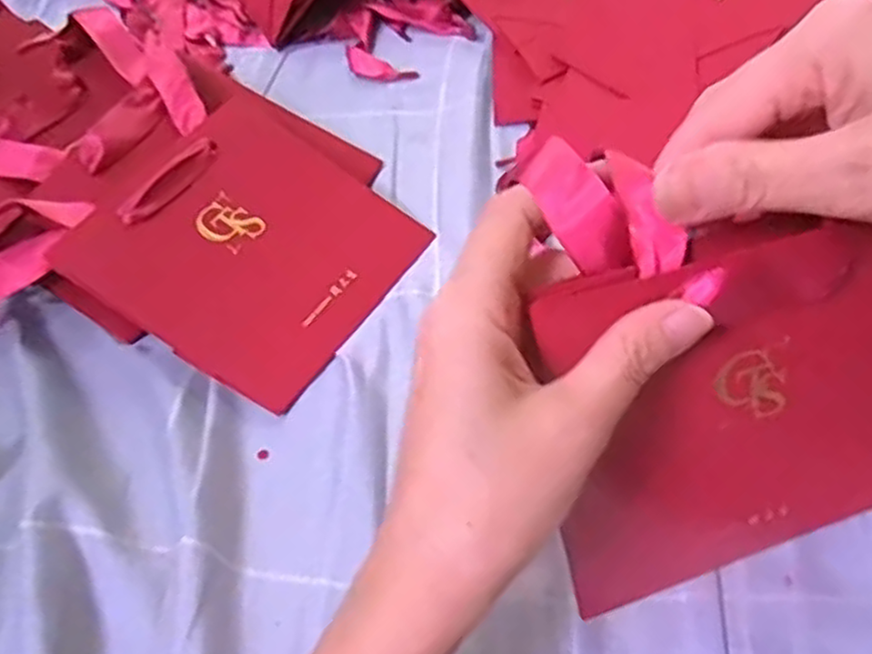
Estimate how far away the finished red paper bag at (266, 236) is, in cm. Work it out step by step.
Edge pixels: (115, 191), (338, 352)
Real span ≈ 14.8 cm
Apparent span = √((338 - 115)² + (352 - 191)²) = 275 px
Focal length ≈ 730 px
Distance = focal length · real span / apparent span = 730 · 14.8 / 275 = 39.3 cm
